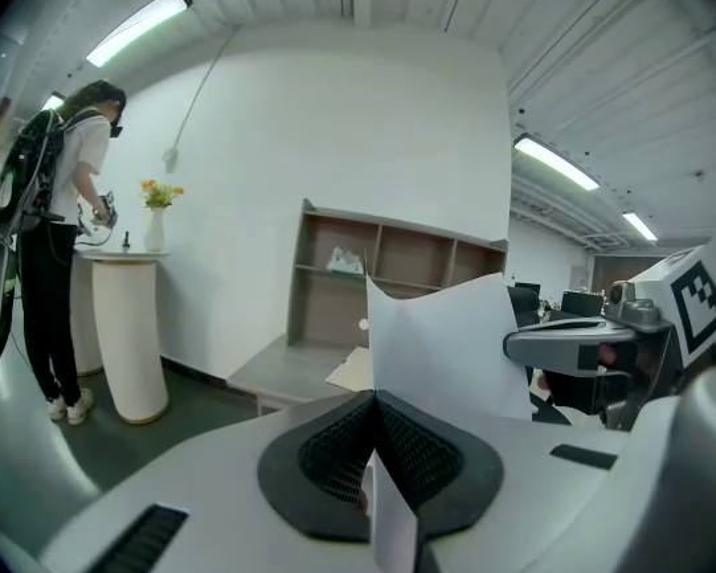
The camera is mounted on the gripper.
point [454, 170] camera distance = 33.4 in
point [365, 204] distance from lens = 34.8 in
point [541, 171] z-depth = 73.1 in
